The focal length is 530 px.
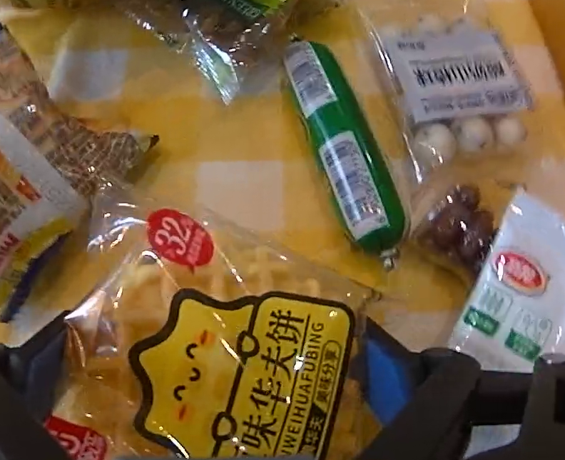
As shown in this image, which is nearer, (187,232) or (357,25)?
(187,232)

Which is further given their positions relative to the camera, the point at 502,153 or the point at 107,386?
the point at 502,153

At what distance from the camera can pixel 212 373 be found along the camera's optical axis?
0.381 feet

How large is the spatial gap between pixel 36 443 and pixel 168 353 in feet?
0.182

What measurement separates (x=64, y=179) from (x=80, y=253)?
2.9 cm

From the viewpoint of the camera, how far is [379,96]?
19.5 cm

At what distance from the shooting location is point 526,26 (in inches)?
8.44

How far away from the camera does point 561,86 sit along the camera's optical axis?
210 millimetres

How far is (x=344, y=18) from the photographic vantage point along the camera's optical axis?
20.9 centimetres

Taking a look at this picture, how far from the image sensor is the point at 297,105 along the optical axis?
182mm

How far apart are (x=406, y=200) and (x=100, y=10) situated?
153 mm

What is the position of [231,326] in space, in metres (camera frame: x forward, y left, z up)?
(0.120, 0.011, -0.022)

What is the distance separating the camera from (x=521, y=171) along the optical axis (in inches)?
7.25

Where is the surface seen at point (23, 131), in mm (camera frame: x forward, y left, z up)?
(146, 78, 29)

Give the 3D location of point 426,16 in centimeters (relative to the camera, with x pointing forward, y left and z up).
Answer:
(19.6, -5.9, 8.4)

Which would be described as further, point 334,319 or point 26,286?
point 26,286

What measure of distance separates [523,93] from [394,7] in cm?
6.9

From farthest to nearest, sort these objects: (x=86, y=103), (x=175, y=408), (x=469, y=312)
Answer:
(x=86, y=103) → (x=469, y=312) → (x=175, y=408)

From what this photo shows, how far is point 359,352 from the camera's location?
121 mm

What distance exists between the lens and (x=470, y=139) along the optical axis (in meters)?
0.176

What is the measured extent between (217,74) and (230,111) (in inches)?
0.59

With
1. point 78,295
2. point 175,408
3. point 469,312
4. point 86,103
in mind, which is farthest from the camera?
point 86,103
